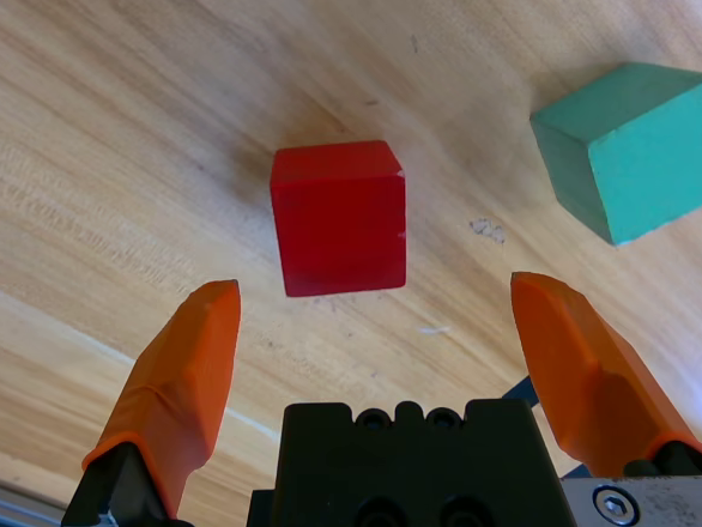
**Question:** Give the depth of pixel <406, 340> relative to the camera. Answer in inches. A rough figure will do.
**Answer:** Looks like 9 in.

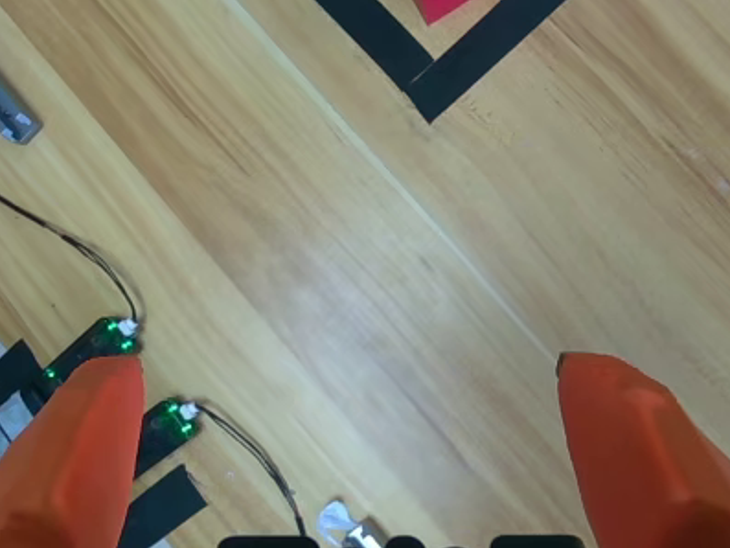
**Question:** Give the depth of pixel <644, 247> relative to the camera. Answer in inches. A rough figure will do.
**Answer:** Looks like 13 in.

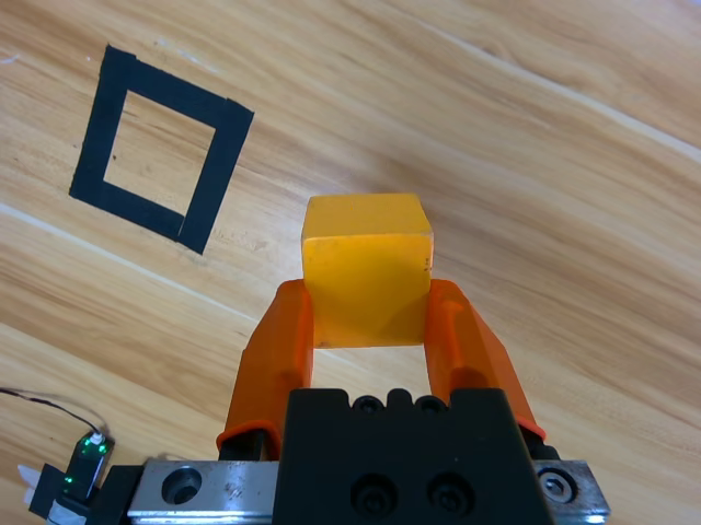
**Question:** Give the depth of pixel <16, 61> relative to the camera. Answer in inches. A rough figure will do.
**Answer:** Looks like 11 in.

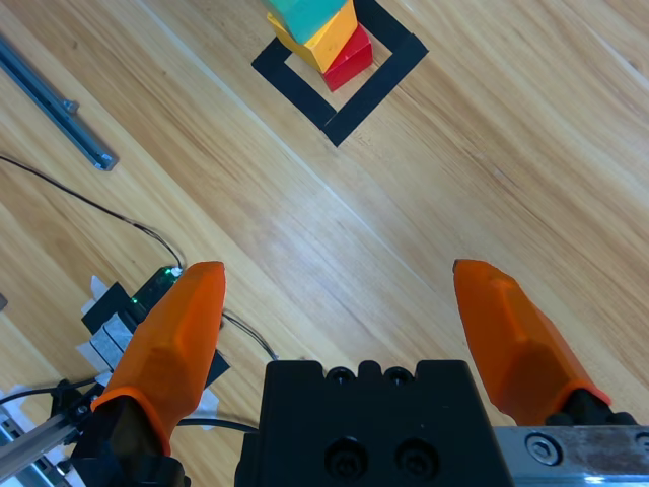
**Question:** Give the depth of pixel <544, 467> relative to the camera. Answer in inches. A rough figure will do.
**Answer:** Looks like 3 in.

